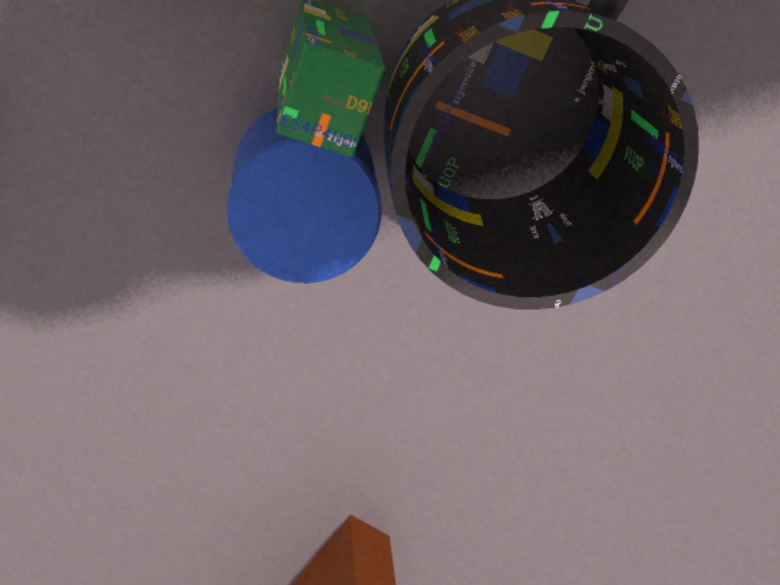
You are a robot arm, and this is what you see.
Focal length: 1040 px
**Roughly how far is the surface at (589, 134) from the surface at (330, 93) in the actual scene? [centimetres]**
13 centimeters

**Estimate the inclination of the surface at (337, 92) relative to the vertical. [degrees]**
90°

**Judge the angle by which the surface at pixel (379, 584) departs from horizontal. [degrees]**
90°

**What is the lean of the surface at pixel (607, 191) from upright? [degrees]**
4°

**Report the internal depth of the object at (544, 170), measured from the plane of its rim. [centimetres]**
8 centimeters

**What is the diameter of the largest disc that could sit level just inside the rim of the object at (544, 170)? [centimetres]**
9 centimeters

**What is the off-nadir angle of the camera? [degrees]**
25°

